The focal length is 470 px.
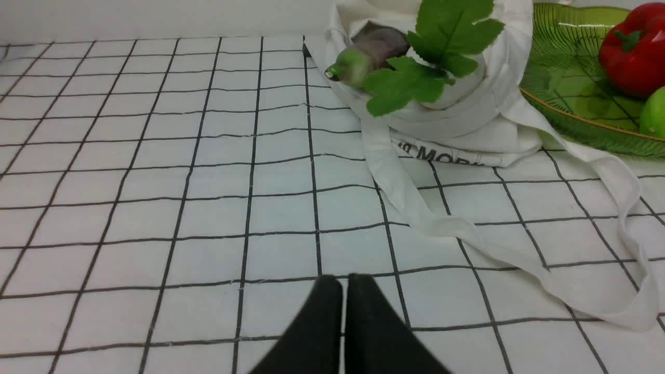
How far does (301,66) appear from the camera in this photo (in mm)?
492

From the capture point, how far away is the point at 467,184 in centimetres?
35.2

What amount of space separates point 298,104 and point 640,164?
0.942 ft

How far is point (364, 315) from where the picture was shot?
0.09m

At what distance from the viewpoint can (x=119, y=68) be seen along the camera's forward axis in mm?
480

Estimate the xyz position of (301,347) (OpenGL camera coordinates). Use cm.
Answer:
(-0.6, -2.7, -8.1)

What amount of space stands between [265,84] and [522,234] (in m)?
0.28

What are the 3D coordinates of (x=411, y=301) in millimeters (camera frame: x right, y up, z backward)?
(45, -63, -274)

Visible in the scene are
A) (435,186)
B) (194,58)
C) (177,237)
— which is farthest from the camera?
(194,58)

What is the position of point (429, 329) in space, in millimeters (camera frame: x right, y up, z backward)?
(52, -76, -260)

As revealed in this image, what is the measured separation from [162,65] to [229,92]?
93 mm

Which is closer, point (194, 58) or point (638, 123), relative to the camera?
point (638, 123)

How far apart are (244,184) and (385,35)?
0.17 m

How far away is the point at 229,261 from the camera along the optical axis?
295 mm

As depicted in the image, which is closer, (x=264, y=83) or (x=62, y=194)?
(x=62, y=194)

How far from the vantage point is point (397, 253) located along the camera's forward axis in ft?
0.99

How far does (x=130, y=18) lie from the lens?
20.42 inches

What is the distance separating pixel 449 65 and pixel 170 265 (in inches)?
8.16

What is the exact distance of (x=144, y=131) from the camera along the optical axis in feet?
1.31

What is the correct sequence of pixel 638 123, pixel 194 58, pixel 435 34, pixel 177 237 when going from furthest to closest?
pixel 194 58 → pixel 638 123 → pixel 177 237 → pixel 435 34

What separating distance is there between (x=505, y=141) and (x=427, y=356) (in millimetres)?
309

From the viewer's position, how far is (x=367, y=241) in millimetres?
308

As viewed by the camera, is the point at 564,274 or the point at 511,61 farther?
the point at 511,61
